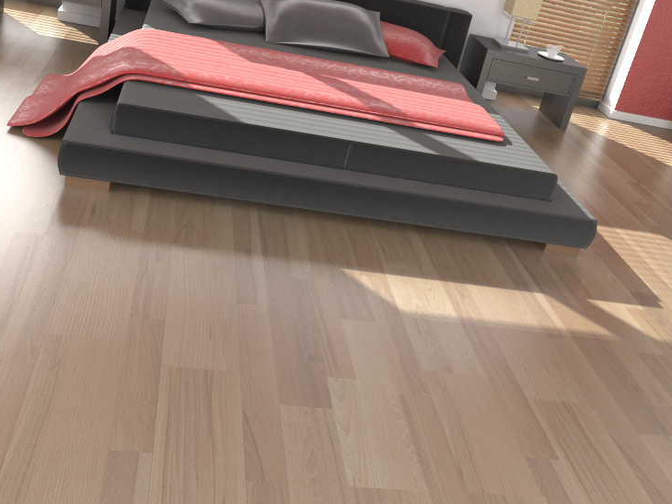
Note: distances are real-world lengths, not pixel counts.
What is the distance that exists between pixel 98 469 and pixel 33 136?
1.95m

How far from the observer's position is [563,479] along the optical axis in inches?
85.2

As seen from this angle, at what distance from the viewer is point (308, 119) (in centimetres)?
341

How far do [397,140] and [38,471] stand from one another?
6.81 feet

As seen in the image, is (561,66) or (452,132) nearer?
(452,132)

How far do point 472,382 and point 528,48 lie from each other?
3554mm

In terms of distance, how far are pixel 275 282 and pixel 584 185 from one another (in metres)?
2.34

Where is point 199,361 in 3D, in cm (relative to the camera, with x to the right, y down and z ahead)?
(-38, 31, 228)

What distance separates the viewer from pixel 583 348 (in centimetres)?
282

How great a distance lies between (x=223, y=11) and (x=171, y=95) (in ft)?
4.38

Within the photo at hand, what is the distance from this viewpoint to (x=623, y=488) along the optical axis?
7.16 ft

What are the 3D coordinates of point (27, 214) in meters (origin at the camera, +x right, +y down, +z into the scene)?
(-1.05, -0.13, 2.82)

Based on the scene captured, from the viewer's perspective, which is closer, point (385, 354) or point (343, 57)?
point (385, 354)

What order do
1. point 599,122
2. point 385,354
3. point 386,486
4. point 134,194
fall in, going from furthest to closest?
point 599,122 > point 134,194 > point 385,354 > point 386,486

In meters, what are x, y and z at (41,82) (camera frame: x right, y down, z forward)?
(-1.42, -0.82, 3.98)

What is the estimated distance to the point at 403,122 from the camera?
3.59 m

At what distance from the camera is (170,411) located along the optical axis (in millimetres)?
2077

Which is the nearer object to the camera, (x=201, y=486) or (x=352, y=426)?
(x=201, y=486)

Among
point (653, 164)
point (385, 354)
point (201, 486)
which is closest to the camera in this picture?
point (201, 486)

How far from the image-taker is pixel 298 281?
2.81 metres

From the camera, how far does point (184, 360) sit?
2.27m

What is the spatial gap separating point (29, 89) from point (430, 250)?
2.08 meters

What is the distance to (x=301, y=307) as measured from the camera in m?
2.66
